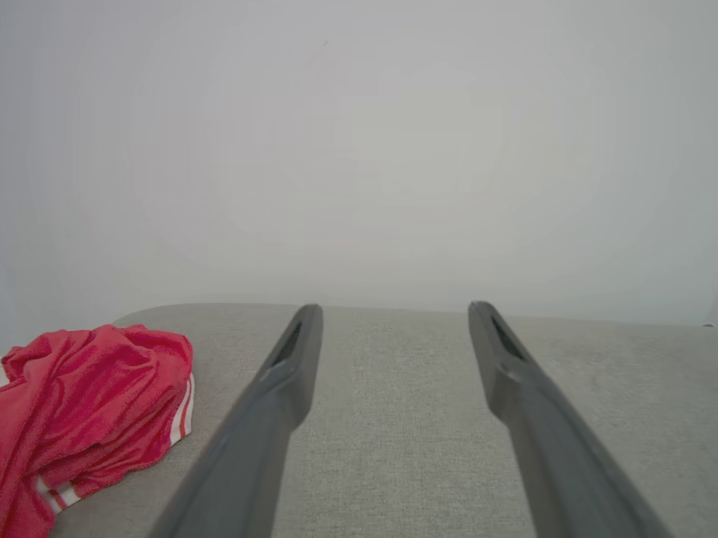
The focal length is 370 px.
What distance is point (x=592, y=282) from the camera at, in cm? 64.2 cm
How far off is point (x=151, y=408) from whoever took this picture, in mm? 272 mm
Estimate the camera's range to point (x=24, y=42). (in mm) 504 mm
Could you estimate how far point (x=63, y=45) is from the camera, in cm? 50.6 cm
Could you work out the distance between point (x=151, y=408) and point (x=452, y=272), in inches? 19.1 in
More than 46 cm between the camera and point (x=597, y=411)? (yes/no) no
